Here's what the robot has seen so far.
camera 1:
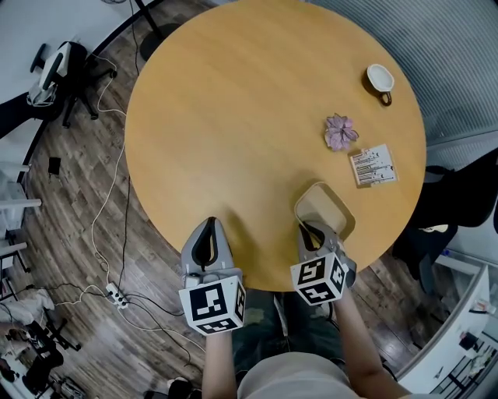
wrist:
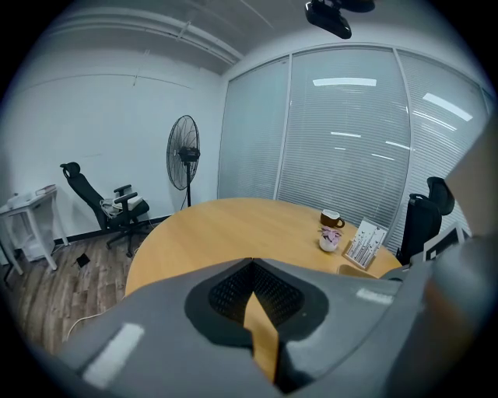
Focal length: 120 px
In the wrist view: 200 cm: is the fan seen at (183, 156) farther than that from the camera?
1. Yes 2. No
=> 2
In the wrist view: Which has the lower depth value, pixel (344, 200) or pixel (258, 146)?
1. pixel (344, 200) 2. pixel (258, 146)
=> 1
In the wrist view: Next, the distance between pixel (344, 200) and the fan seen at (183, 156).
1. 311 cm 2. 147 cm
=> 2
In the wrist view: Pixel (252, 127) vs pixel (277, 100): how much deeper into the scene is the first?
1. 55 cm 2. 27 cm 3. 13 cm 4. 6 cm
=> 2
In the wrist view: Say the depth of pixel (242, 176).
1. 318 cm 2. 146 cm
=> 2
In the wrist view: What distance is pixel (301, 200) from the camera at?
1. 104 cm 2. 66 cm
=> 1
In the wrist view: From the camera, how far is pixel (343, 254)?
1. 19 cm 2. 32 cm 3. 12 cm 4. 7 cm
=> 2
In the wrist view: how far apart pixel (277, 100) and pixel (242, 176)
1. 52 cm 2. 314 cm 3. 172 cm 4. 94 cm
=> 4
